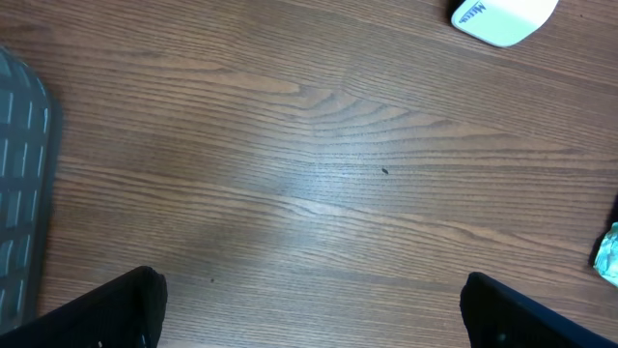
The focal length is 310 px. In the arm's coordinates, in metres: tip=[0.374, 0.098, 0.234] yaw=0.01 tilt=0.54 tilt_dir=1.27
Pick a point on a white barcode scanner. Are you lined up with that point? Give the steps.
White barcode scanner: at (498, 20)
Where the gripper would land: (267, 218)
Error right in the image ~ 0.246 m
Error up in the image ~ 0.221 m
Image right, in the arm's axes = (cos(yaw), sin(yaw)) = (cos(0.01), sin(0.01)) = (1.000, 0.010)
Image up, in the arm's axes = (-sin(yaw), cos(yaw)) = (-0.010, 1.000)
Move = error right * image right + error up * image up = 0.246 * (1.000, 0.010) + 0.221 * (-0.010, 1.000) = (0.244, 0.223) m
Target = tip + move = (0.374, 0.098) + (0.244, 0.223) = (0.618, 0.321) m
Distance to move = sqrt(0.244**2 + 0.223**2) = 0.331 m
Lined up (within 0.02 m)? 0.331 >= 0.02, so no
